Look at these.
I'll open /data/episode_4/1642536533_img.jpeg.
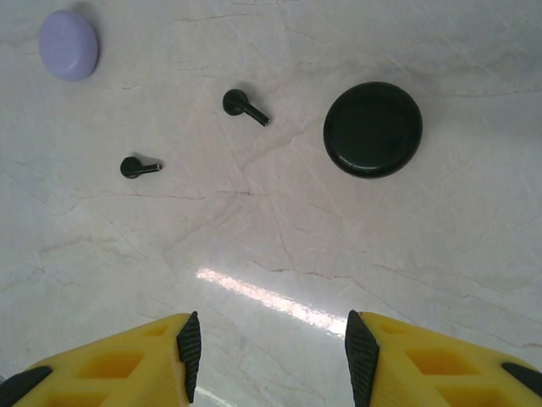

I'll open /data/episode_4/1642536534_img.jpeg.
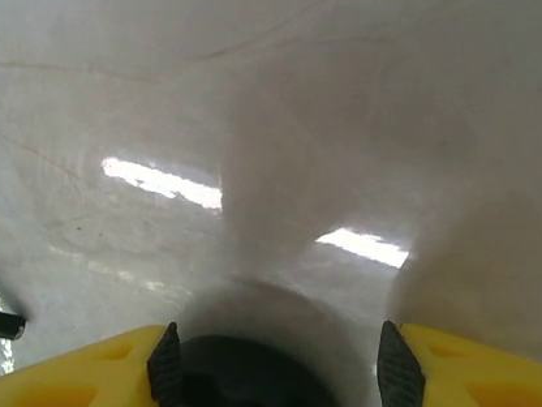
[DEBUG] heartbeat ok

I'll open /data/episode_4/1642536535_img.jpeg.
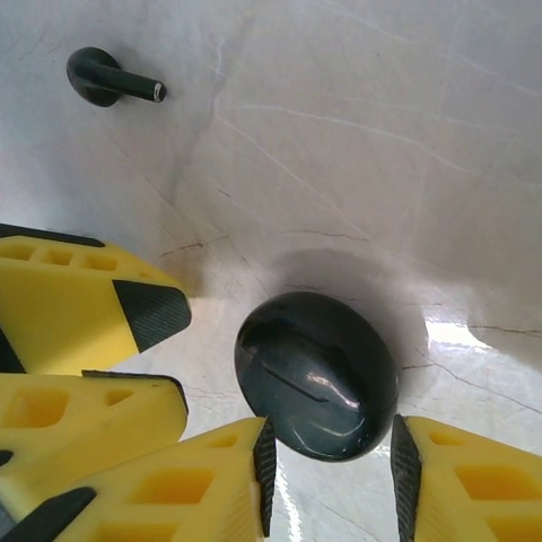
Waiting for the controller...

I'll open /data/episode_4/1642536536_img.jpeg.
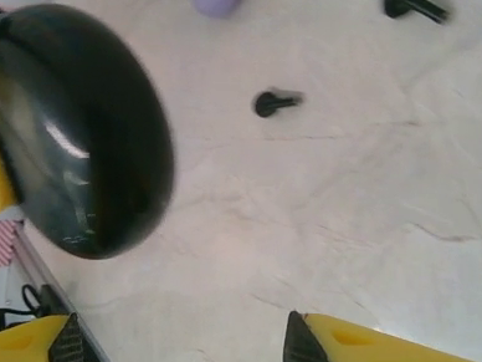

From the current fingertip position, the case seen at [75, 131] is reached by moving 1.7 cm to the left, 4.3 cm up and 0.0 cm forward.
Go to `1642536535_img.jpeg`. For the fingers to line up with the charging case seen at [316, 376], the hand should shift 0.4 cm to the left.
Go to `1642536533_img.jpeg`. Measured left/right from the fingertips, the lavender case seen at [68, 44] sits 14.7 cm to the left.
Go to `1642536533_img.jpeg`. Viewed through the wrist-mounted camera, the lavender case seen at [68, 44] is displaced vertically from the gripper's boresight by 7.1 cm up.
